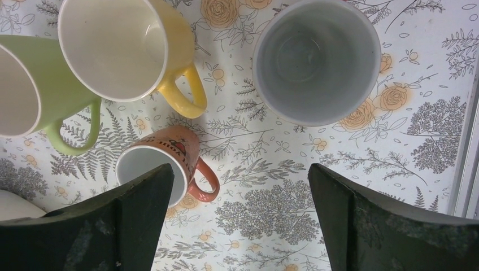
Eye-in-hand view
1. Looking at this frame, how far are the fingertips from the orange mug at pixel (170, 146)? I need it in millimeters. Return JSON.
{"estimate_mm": 96}
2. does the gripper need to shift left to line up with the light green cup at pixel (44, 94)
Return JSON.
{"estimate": true}
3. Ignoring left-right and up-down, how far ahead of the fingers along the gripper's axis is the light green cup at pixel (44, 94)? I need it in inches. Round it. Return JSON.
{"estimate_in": 3}
